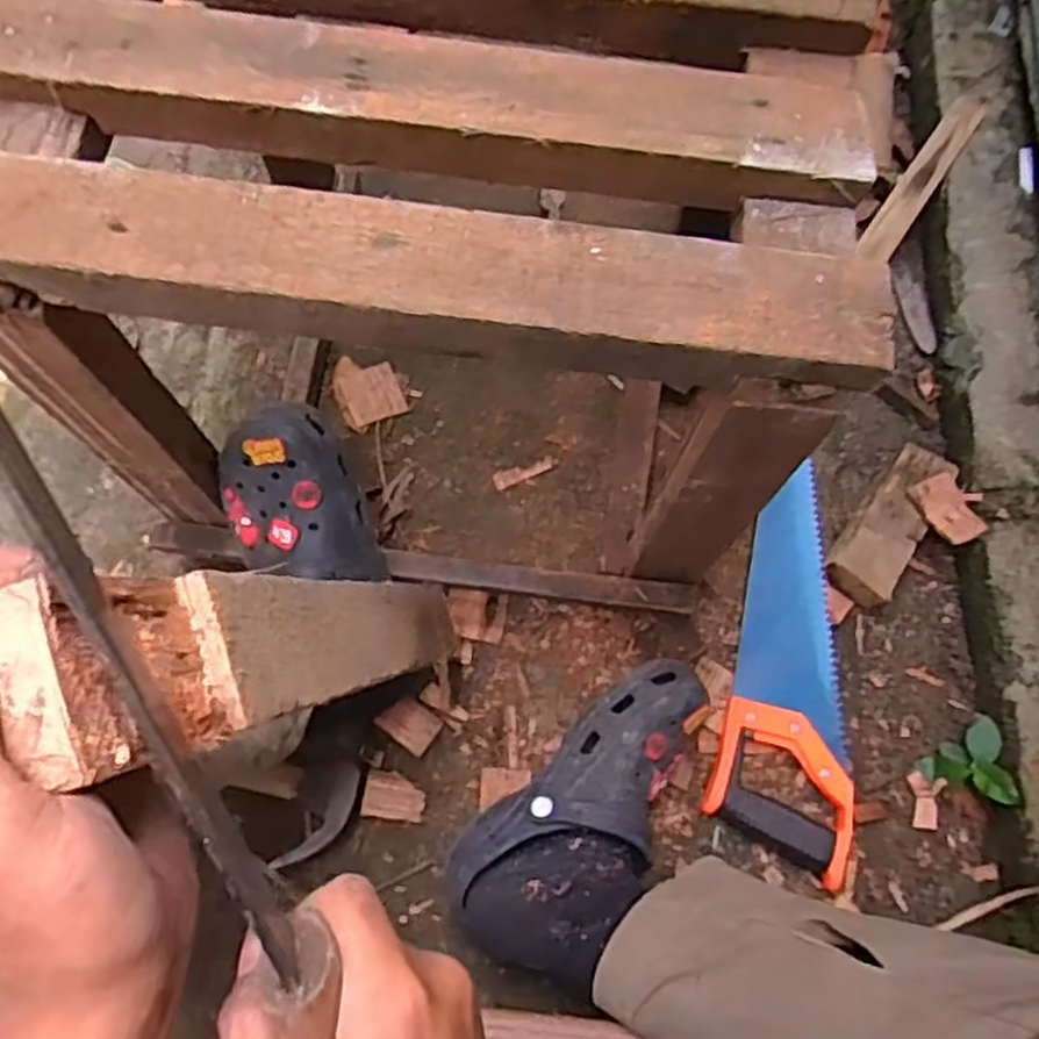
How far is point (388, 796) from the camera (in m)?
0.725
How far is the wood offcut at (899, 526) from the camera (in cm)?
81.5
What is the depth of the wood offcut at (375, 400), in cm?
86.2
